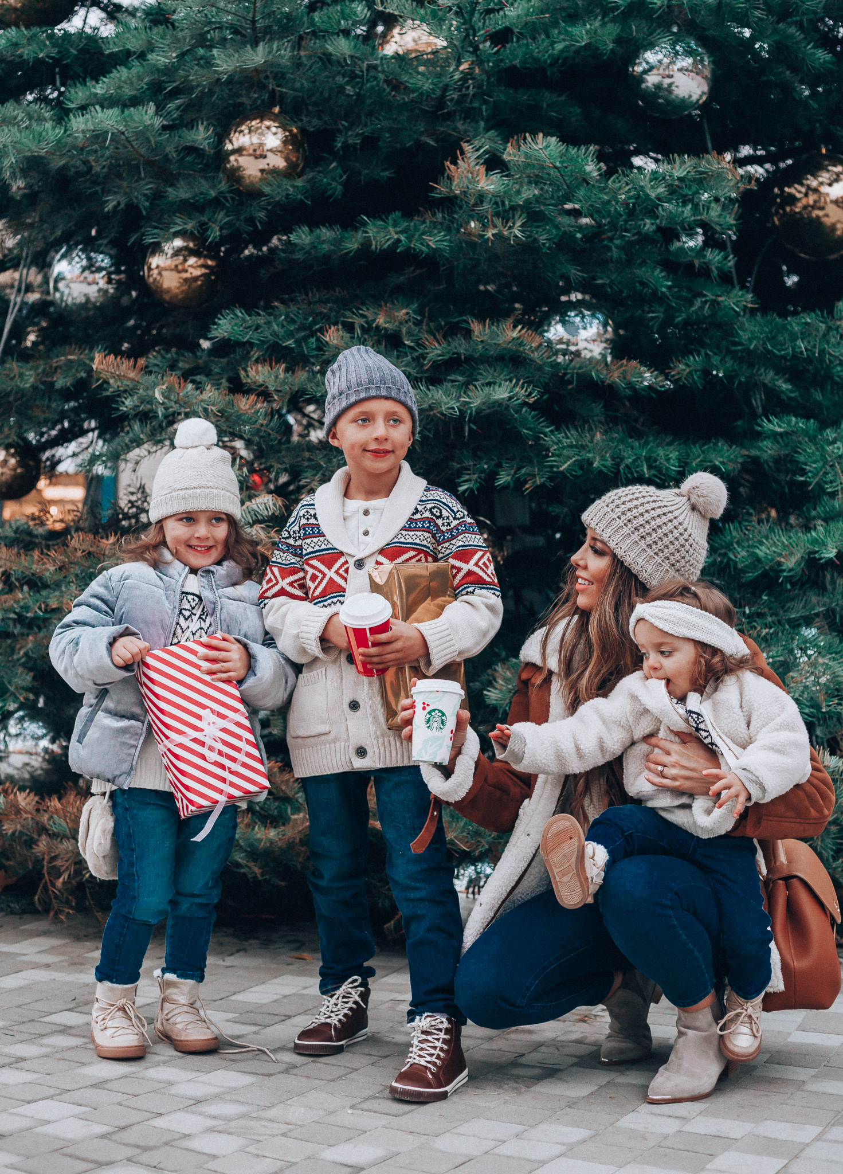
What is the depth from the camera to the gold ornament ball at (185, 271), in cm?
417.2
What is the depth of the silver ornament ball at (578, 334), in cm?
389.3
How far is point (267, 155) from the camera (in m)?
3.938
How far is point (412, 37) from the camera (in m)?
3.973
